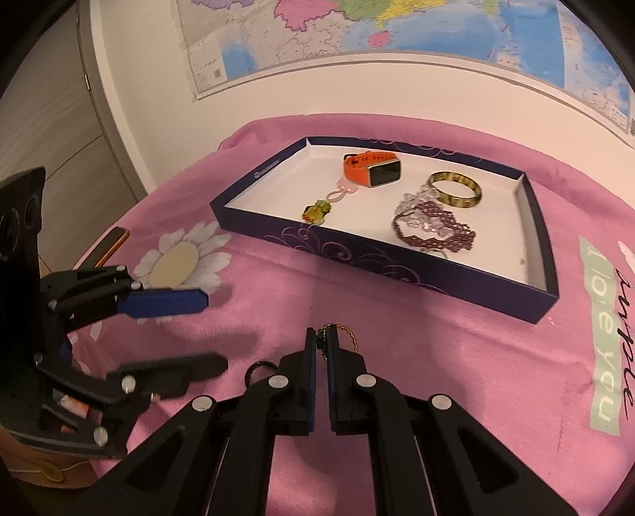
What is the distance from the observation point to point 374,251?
6.02 inches

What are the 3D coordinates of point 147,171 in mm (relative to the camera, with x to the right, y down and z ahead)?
(-913, -550, 977)

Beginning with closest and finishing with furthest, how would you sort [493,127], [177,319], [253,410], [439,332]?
[253,410] < [439,332] < [177,319] < [493,127]

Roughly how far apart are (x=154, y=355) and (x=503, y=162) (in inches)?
17.79

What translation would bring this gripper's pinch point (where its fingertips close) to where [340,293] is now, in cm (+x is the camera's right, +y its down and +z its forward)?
(1.3, -2.4, 3.4)

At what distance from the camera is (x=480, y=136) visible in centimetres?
24.7

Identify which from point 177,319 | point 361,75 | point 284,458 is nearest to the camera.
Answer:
point 284,458

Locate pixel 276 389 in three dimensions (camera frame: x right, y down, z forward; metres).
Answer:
(-0.014, 0.039, 0.075)

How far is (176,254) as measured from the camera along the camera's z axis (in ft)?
0.743

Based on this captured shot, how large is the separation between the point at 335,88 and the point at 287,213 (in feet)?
0.907

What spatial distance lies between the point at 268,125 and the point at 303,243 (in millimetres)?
381

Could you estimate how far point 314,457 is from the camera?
0.320ft

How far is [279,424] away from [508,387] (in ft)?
0.413

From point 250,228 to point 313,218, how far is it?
58 millimetres

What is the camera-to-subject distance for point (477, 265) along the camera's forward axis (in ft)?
0.513

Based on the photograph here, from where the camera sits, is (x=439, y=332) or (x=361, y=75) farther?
(x=361, y=75)

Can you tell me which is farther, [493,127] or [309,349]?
[493,127]

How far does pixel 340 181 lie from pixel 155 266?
224mm

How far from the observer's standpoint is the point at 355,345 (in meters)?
0.136

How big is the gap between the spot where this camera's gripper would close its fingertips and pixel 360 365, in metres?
0.040

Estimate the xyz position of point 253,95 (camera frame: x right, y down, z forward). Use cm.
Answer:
(-13.9, -38.4, 40.7)

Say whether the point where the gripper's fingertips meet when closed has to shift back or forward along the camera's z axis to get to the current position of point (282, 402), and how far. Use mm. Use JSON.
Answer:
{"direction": "back", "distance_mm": 56}

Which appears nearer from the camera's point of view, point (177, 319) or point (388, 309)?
point (388, 309)

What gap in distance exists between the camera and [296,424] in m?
0.067

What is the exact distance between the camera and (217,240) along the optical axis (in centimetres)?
22.9

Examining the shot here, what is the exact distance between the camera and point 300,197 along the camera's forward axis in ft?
0.819

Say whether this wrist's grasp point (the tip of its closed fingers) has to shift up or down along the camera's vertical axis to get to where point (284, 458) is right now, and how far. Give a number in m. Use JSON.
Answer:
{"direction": "down", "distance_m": 0.058}
